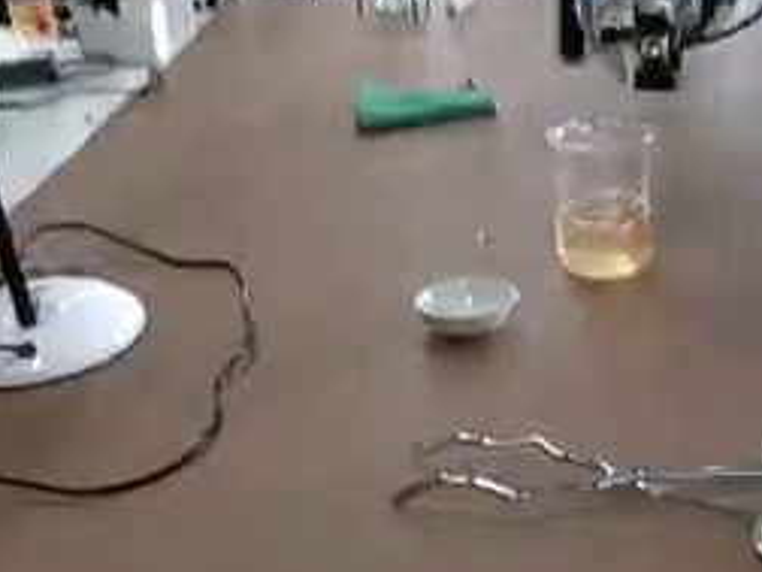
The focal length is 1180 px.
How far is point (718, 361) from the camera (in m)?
0.713
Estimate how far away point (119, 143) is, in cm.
126.2
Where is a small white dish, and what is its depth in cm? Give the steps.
Location: (461, 304)
Opposite edges: (418, 308), (512, 308)
Size in the image = 512 - 418 = 94 px
Real size ≈ 6.1 cm
Distance = focal length × real size / size in the image = 1180 × 6.1 / 94 = 76.6 cm
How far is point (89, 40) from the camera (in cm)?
169.7
